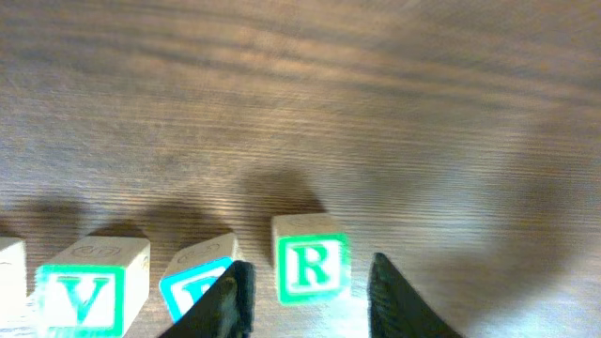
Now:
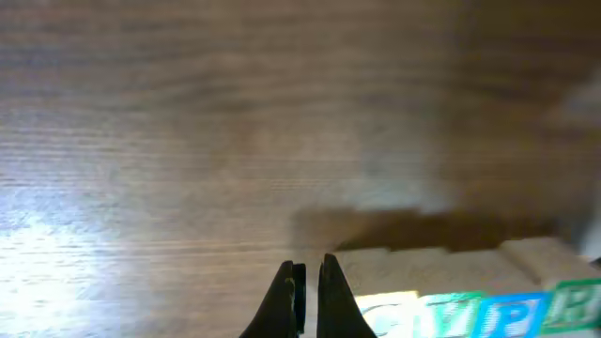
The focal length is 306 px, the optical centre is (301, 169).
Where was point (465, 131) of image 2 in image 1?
[137, 95]
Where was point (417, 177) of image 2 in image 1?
[94, 139]
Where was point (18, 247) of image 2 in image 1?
out of view
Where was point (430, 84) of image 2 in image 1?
[91, 48]
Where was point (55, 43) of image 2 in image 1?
out of view
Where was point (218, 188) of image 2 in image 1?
out of view
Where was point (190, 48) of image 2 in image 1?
out of view
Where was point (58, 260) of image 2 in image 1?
out of view
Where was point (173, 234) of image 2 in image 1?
out of view
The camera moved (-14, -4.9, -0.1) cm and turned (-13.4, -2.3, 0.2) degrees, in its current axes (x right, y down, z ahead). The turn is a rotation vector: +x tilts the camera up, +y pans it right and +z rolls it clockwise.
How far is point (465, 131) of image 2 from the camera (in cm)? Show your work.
Same point in image 1: (137, 95)
Lens distortion: small
Corrected for the turn = (137, 95) rotated by (13.4, 2.3, -0.2) degrees = (138, 16)
Shift in x = 138 − 465 = -327 px
Pixels from centre = 138 − 301 = -163 px
Depth = (focal length × move right − pixels from centre × move ahead) ÷ shift = (306 × (-14) − (-163) × (-0.1)) ÷ (-327) = (-4284 − 16.3) ÷ (-327) = -4300.3 ÷ (-327) = 13.2 cm
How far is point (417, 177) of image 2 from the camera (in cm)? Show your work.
Same point in image 1: (94, 139)
Lens distortion: small
Corrected for the turn = (94, 139) rotated by (13.4, 2.3, -0.2) degrees = (101, 66)
Shift in x = 101 − 417 = -316 px
Pixels from centre = 101 − 301 = -200 px
Depth = (focal length × move right − pixels from centre × move ahead) ÷ shift = (306 × (-14) − (-200) × (-0.1)) ÷ (-316) = (-4284 − 20) ÷ (-316) = -4304 ÷ (-316) = 13.6 cm
